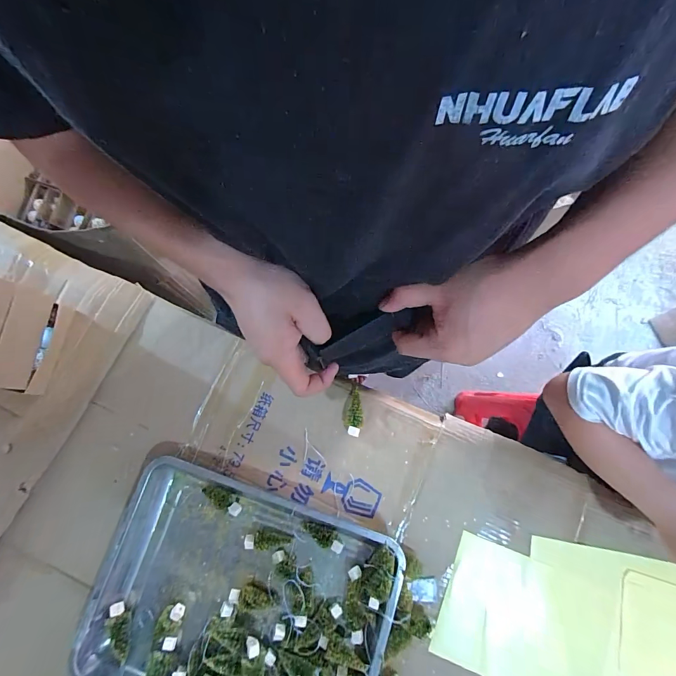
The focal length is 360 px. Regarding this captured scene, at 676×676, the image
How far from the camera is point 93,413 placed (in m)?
0.632

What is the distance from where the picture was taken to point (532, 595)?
571mm

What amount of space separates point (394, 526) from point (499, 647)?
0.237 meters

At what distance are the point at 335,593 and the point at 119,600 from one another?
345mm

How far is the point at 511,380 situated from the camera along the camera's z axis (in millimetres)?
1365

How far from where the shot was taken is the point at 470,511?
0.601 meters

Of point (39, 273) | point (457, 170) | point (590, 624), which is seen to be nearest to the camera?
point (457, 170)

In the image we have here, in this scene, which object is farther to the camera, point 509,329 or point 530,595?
point 530,595

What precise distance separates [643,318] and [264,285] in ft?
5.668

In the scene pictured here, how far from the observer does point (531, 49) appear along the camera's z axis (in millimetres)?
200

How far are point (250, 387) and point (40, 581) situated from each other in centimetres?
45.1

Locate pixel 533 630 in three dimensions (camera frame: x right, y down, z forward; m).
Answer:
(0.311, 0.465, 0.560)

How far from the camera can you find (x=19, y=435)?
2.029ft

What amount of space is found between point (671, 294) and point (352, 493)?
5.369 ft

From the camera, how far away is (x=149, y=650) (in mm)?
540

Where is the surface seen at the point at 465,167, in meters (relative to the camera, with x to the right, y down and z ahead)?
(0.057, -0.077, 0.162)

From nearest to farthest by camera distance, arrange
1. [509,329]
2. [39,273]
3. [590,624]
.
[509,329] → [590,624] → [39,273]

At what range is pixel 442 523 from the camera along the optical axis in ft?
1.962

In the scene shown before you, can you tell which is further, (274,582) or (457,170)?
(274,582)

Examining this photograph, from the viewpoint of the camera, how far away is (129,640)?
0.551m

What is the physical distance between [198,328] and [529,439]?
29.37 inches

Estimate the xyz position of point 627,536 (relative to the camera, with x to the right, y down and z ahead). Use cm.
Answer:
(47.4, 32.6, 57.9)

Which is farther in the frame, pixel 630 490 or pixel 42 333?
pixel 42 333
